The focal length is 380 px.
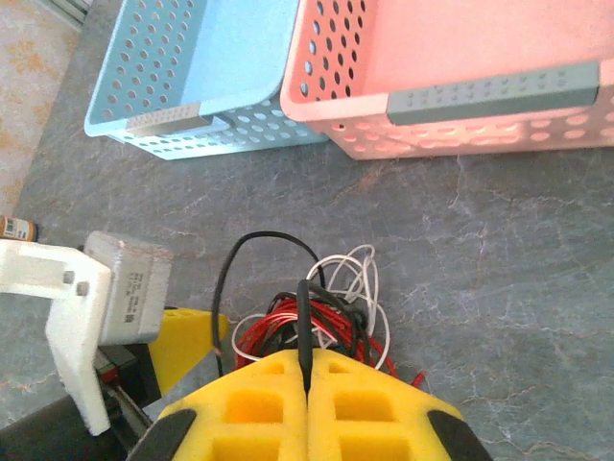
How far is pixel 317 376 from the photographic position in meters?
0.075

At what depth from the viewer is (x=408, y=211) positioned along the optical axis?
24.3 cm

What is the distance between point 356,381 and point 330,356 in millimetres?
13

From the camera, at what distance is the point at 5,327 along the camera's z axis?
45.1 cm

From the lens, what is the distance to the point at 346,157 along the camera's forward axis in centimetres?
27.8

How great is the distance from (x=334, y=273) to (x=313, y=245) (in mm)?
27

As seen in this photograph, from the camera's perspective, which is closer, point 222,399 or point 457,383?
point 222,399

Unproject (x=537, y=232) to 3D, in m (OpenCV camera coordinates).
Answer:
(0.124, 0.003, 0.203)

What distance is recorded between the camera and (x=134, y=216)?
1.266 feet

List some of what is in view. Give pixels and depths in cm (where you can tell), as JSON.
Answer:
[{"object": "black strand", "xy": [303, 317]}, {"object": "blue basket", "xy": [192, 78], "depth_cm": 39.9}]

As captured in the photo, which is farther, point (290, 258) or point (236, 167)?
point (236, 167)

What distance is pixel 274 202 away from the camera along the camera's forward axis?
300 millimetres

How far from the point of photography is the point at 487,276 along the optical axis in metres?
0.210

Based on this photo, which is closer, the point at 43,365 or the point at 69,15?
the point at 43,365

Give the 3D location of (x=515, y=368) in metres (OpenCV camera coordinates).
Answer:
(0.105, 0.072, 0.191)

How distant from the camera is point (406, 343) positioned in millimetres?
221

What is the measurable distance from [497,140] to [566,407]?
13.7cm

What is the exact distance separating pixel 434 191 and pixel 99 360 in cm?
21.0
